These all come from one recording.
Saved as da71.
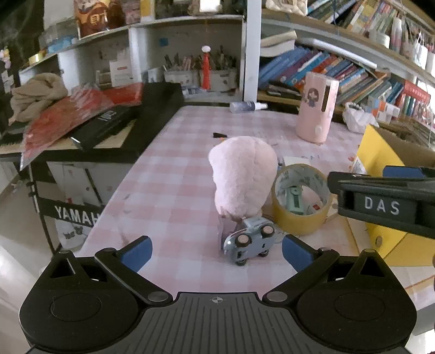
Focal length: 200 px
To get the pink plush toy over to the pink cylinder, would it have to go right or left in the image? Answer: Right
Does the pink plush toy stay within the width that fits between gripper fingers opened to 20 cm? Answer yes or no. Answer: Yes
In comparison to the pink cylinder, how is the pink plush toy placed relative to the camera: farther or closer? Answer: Closer
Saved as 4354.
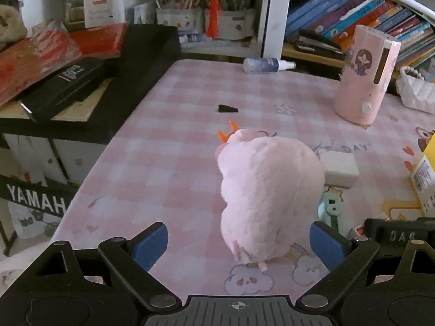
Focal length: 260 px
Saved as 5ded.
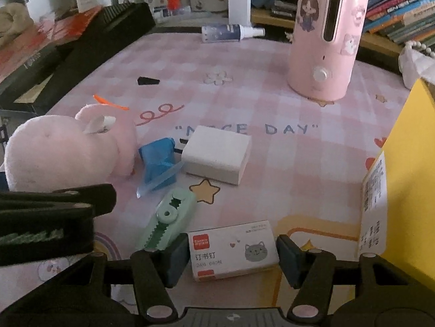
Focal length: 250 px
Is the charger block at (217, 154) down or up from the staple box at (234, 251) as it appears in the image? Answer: Up
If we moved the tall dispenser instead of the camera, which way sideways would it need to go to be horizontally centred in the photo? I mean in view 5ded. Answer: Left
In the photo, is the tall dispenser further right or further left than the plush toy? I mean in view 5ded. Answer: Right
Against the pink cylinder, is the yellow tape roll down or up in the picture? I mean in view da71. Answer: Down
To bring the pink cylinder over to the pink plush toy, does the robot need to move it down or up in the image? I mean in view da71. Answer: Down
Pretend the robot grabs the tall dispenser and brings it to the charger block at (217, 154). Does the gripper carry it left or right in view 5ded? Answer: Left
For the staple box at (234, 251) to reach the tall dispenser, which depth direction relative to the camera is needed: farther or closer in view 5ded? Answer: Farther
